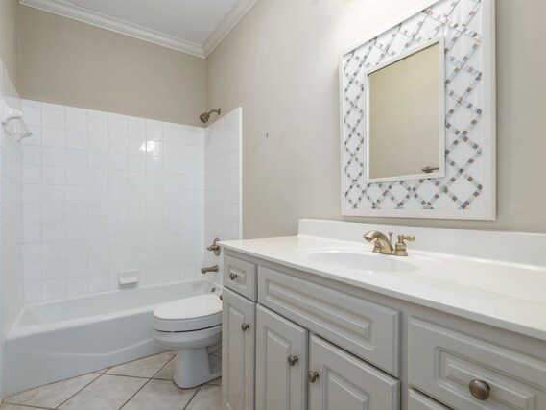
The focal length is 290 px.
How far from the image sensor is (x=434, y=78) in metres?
1.02

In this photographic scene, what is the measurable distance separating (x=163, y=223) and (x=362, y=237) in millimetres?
2036

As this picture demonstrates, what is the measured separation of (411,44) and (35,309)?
9.23ft

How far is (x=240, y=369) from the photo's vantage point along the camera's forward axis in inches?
47.9

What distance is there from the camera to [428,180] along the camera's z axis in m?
1.04

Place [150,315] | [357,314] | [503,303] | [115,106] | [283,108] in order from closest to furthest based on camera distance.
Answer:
[503,303] < [357,314] < [283,108] < [150,315] < [115,106]

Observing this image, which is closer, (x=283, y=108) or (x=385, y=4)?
(x=385, y=4)

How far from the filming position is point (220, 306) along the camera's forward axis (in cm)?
187

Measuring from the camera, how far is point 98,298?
2.40 meters

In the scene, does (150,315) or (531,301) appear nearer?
(531,301)

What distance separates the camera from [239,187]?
2287 mm

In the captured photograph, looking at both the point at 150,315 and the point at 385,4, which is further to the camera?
the point at 150,315

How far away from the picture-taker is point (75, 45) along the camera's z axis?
2.39 metres

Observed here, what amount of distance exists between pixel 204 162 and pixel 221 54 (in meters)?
1.01

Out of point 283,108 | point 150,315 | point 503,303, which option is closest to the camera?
point 503,303

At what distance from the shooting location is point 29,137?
2.21 m

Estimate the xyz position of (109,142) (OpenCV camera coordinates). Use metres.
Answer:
(-1.37, -0.53, 2.50)

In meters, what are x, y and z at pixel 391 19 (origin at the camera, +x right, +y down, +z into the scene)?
(0.49, -0.76, 1.16)

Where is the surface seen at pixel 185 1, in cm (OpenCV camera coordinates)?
(-65, -152, 219)

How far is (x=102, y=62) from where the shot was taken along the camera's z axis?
8.17 ft

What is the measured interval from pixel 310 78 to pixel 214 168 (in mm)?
1403

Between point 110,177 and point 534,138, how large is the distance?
107 inches

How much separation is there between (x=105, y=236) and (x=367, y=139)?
226 centimetres
